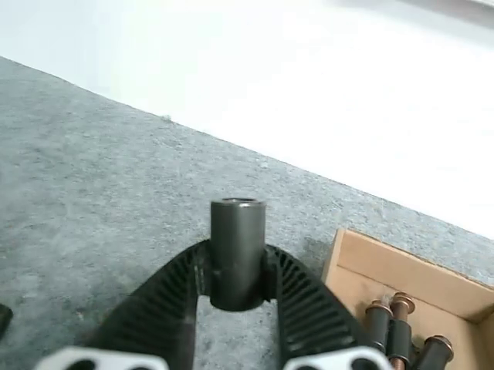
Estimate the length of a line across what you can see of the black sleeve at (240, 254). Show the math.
Real size ≈ 1.8 cm
Edges: (211, 254), (262, 254)
Size in the image = 262 − 211 = 51 px
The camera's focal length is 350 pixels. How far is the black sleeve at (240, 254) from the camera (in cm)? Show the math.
Distance from the camera = focal length × real size ÷ size in the image = 350 × 1.8 ÷ 51 = 12.4 cm
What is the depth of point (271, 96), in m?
0.44
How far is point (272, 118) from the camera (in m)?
0.45
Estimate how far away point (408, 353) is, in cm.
24.2
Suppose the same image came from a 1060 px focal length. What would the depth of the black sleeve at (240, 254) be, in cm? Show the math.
Distance from the camera = focal length × real size ÷ size in the image = 1060 × 1.8 ÷ 51 = 37.4 cm
